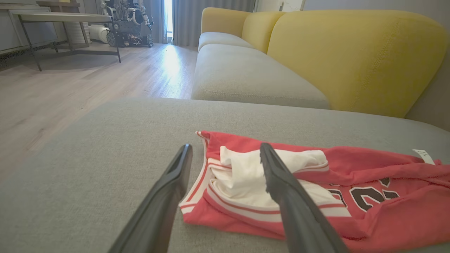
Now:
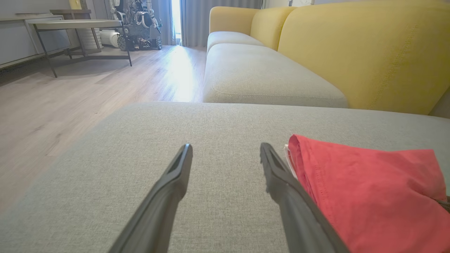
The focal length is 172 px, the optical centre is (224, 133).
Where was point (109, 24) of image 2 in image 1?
[99, 19]
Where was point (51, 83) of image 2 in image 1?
[35, 76]
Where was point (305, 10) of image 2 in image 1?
[294, 15]
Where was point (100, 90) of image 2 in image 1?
[86, 85]
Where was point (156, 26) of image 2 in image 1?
[147, 24]
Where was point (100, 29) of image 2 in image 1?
[88, 24]
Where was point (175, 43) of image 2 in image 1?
[167, 42]
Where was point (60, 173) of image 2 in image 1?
[43, 161]
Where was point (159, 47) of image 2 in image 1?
[149, 45]
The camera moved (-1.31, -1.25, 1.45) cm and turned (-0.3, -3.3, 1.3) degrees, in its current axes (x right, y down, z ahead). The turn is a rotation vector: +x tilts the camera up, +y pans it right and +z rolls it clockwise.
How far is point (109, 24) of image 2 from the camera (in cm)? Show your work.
Same point in image 1: (99, 19)
Lens distortion: too large to triangulate
Estimated depth ≈ 171.4 cm
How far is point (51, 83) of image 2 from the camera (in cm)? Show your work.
Same point in image 1: (35, 76)
Lens distortion: too large to triangulate
Estimated depth ≈ 145.2 cm
